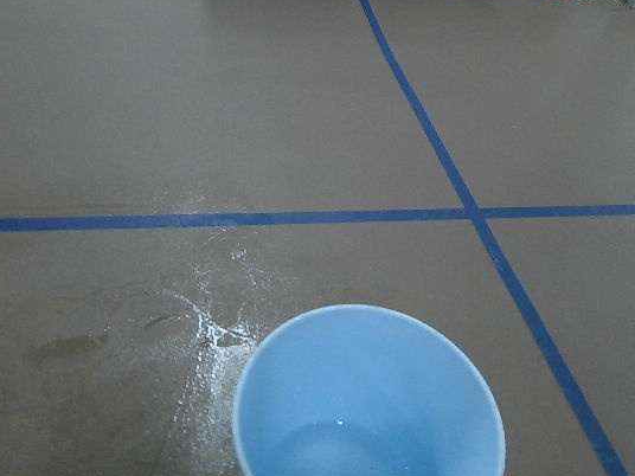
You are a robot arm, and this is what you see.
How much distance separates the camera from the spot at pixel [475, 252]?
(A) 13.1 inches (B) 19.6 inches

A

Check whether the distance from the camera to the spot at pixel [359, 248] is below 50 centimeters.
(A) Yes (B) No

A

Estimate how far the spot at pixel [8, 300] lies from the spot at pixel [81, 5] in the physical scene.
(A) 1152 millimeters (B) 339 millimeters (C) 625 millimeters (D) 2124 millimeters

B

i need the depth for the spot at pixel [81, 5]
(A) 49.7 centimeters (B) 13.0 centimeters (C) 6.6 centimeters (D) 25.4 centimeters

A

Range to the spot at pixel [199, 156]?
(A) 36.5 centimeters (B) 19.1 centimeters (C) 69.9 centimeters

A

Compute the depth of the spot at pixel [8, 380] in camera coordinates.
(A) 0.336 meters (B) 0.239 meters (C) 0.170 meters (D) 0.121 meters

B

